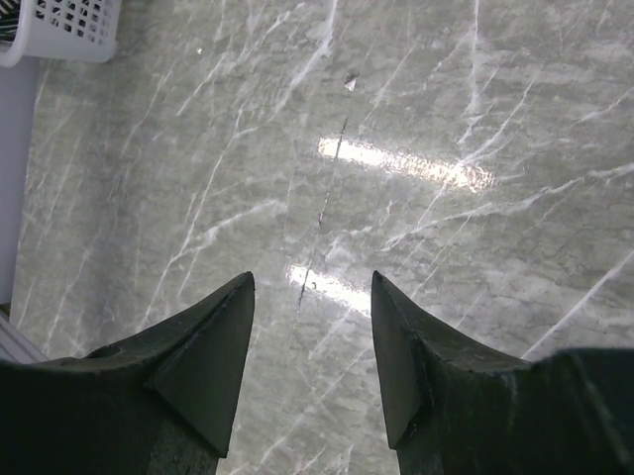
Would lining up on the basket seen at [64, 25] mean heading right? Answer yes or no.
No
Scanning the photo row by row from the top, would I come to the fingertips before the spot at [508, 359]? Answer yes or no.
Yes
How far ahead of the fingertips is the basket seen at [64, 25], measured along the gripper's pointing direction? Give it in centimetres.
31.9 cm
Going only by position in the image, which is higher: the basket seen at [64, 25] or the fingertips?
The basket seen at [64, 25]
